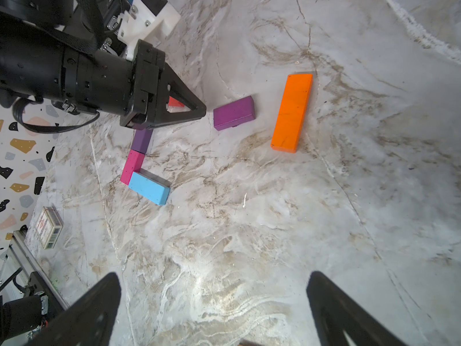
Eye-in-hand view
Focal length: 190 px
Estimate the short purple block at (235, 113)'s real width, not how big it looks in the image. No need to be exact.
~0.03 m.
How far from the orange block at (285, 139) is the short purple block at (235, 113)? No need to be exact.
~0.08 m.
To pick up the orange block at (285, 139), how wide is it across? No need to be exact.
~0.03 m.
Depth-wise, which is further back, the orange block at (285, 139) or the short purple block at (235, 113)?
The short purple block.
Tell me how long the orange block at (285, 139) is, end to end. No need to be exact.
~0.09 m.
